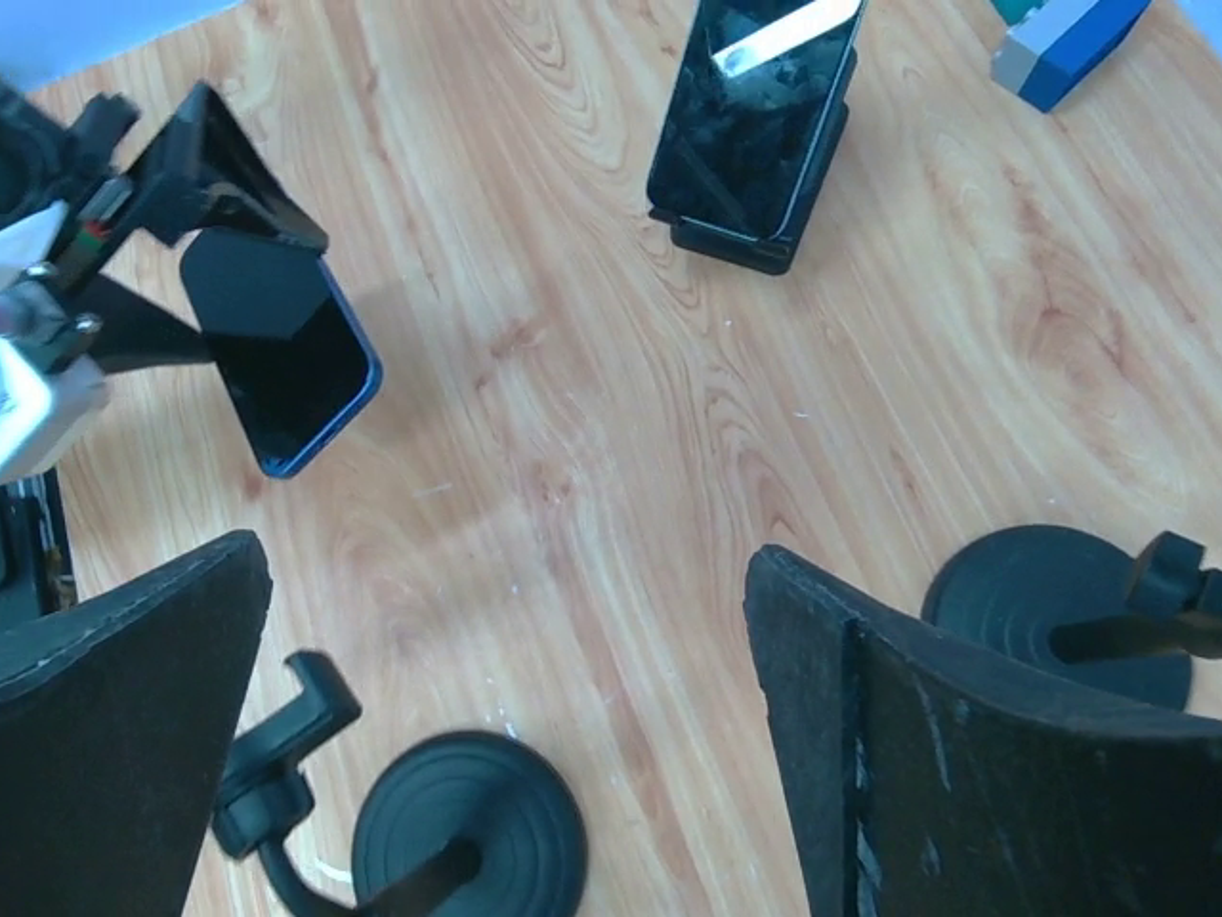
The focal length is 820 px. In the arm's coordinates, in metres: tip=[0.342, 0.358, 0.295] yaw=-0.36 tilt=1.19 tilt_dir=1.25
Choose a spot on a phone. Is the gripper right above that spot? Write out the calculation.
Phone: at (289, 344)
Going straight down, the gripper lands at: (592, 659)
Offset right in the picture: about -0.119 m
Offset up in the picture: about 0.122 m
Picture right, in the arm's axes = (cos(yaw), sin(yaw)) = (cos(-0.36), sin(-0.36)) = (0.936, -0.352)
Picture up, in the arm's axes = (-sin(yaw), cos(yaw)) = (0.352, 0.936)
Move = offset right * picture right + offset up * picture up = -0.119 * (0.936, -0.352) + 0.122 * (0.352, 0.936) = (-0.068, 0.156) m
New position = tip + move = (0.342, 0.358) + (-0.068, 0.156) = (0.274, 0.514) m
Distance to move = sqrt((-0.068)^2 + 0.156^2) = 0.170 m
Lined up (within 0.02 m)? 0.170 >= 0.02, so no
